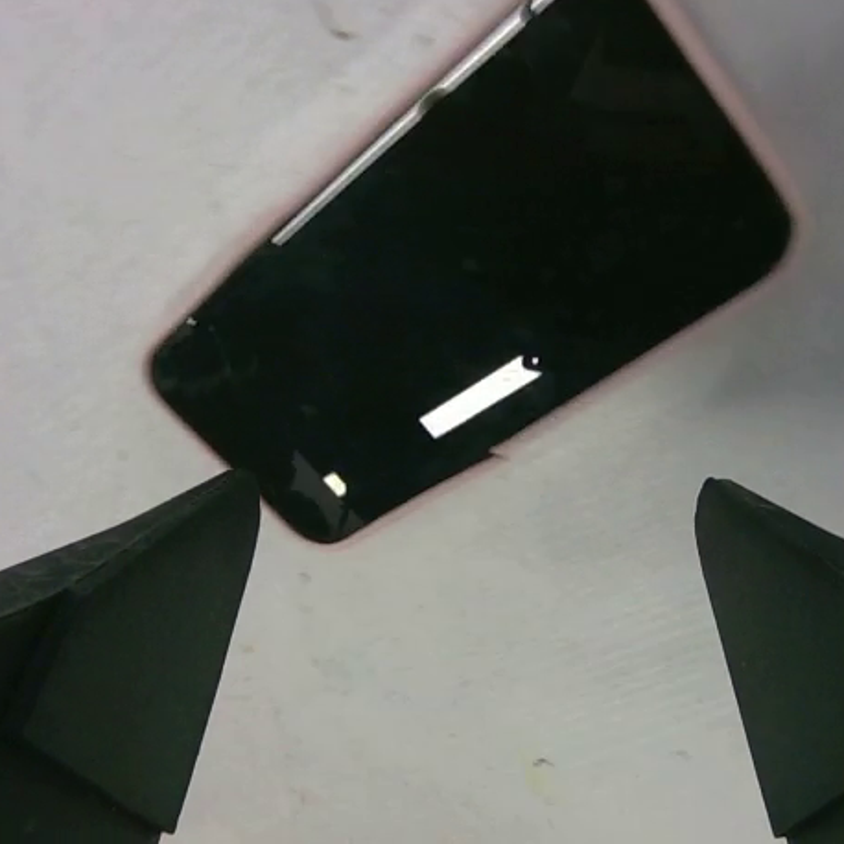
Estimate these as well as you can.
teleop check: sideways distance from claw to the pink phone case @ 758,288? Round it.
right: 6 centimetres
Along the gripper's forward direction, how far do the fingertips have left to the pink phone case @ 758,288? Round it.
4 centimetres
